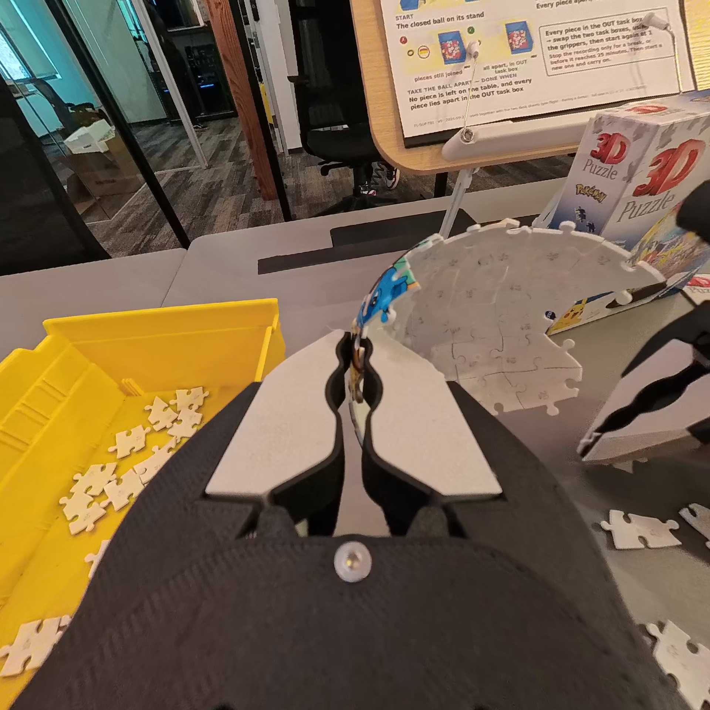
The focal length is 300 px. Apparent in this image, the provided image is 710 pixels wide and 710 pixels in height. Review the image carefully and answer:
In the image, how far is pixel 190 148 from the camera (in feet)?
13.073

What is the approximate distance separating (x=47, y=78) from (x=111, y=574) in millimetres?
6494

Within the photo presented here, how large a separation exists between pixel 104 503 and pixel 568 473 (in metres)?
0.377

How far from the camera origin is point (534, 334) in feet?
0.552

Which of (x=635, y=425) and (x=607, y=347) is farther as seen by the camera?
(x=607, y=347)

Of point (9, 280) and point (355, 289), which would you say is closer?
point (355, 289)

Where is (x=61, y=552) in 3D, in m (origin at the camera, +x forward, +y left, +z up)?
(0.230, 0.227, -0.152)

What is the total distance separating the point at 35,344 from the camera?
0.418 metres

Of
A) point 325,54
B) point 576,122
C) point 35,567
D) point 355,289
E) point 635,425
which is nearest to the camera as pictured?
point 635,425

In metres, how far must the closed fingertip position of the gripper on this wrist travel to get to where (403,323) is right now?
0.029

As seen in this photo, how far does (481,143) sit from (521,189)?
43.1cm

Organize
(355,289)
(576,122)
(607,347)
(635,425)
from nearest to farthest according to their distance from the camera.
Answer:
(635,425) → (576,122) → (607,347) → (355,289)

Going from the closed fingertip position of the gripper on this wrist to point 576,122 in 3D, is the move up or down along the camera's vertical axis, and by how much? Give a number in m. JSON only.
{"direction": "up", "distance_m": 0.195}

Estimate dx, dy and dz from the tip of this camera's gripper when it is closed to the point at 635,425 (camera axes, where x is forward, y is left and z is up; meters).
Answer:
(0.054, -0.185, -0.057)

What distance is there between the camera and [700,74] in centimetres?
28.6

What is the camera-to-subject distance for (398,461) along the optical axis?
2.72 inches

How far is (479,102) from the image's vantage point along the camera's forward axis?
0.276 meters

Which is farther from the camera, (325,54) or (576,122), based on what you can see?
(325,54)

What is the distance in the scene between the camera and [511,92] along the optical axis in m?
0.277

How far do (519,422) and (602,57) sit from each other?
35.1cm

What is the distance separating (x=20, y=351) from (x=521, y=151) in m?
0.471

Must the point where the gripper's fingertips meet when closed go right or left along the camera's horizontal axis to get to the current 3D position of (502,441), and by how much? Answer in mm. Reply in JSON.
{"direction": "right", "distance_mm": 37}

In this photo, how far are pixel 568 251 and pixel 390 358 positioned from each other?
3.93 inches

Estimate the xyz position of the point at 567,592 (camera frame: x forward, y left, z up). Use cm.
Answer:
(4.9, -3.5, -3.9)

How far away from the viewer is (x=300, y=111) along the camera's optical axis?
1.569 m

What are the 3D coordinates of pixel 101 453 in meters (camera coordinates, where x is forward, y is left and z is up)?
(0.284, 0.242, -0.094)

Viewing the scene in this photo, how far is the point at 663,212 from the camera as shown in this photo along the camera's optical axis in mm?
248
